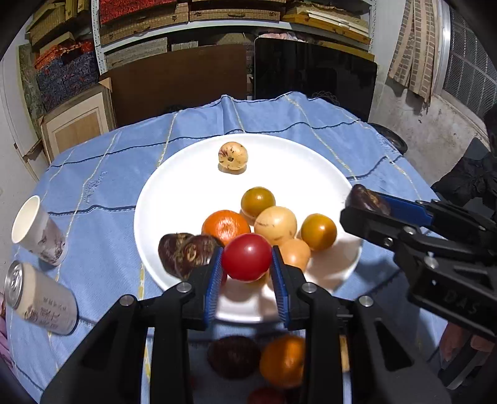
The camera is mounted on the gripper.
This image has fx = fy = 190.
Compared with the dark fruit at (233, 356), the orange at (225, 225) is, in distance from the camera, farther.
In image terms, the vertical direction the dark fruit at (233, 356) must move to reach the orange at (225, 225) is up.
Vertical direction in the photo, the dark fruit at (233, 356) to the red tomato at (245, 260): up.
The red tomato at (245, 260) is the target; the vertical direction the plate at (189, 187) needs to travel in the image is down.
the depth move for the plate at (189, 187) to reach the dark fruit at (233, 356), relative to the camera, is closer
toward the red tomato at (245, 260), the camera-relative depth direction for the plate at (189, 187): closer
